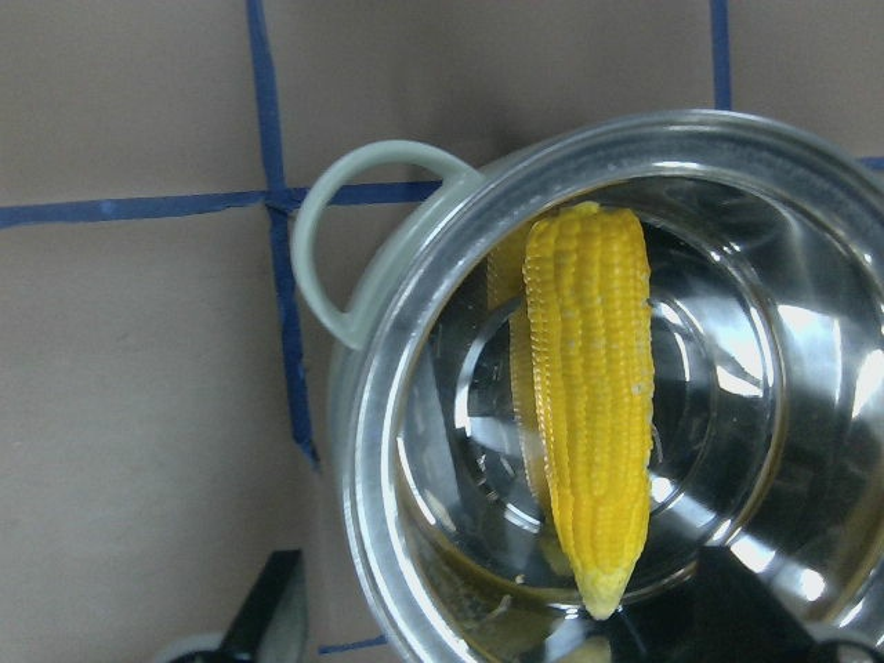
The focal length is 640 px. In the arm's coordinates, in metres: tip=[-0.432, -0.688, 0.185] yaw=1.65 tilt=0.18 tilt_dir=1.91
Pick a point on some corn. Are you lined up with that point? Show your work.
Corn: pixel (587, 272)
Spot straight below the gripper: (423, 439)
Gap right in the picture ~ 0.054 m
Gap up in the picture ~ 0.074 m
Picture right, in the arm's axes = (cos(yaw), sin(yaw)) = (cos(1.65), sin(1.65)) = (-0.079, 0.997)
Picture up, in the arm's axes = (-sin(yaw), cos(yaw)) = (-0.997, -0.079)
Move = gap right * picture right + gap up * picture up = 0.054 * (-0.079, 0.997) + 0.074 * (-0.997, -0.079) = (-0.078, 0.048) m
Target = tip + move = (-0.432, -0.688) + (-0.078, 0.048) = (-0.510, -0.640) m
Distance to move = sqrt((-0.078)**2 + 0.048**2) = 0.092 m
Lined up (within 0.02 m)? 0.092 >= 0.02, so no
